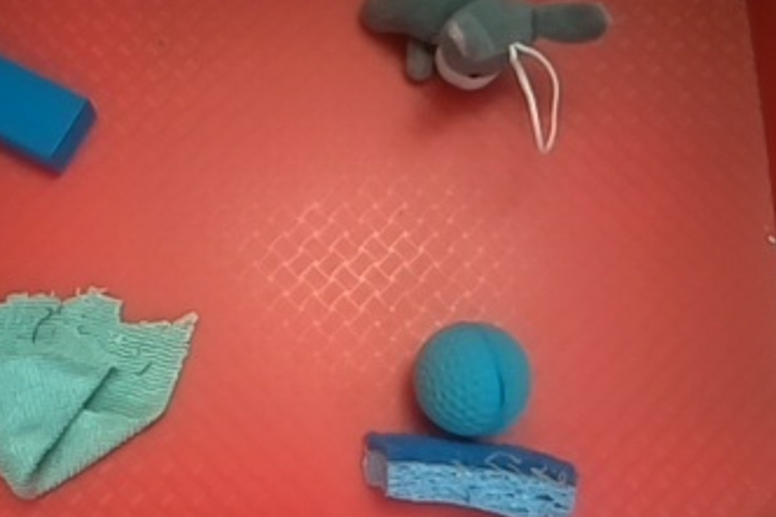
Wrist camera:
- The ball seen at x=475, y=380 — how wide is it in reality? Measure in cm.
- 3.9cm
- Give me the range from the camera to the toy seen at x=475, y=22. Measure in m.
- 0.264m
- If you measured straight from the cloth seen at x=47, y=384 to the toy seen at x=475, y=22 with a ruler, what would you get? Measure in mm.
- 196mm
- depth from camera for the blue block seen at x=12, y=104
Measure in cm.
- 29.0cm
